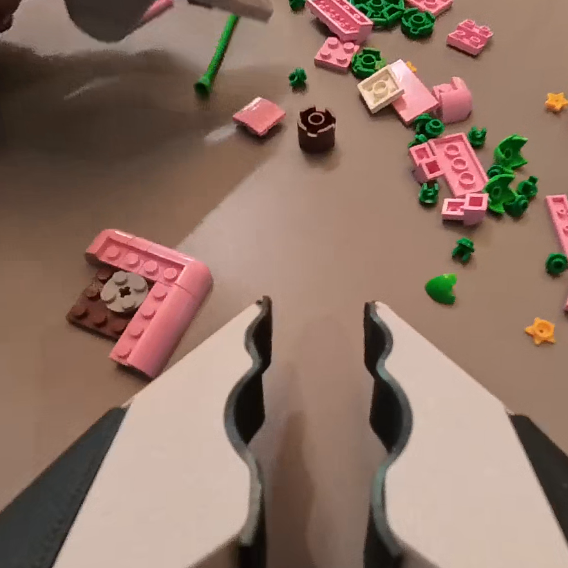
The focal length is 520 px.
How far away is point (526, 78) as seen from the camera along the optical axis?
0.24m

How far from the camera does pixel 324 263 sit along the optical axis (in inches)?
7.77

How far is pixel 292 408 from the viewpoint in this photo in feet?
0.55

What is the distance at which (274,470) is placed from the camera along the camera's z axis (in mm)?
156

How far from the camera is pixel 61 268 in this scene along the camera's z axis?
204mm

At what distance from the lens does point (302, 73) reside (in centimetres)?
24.6
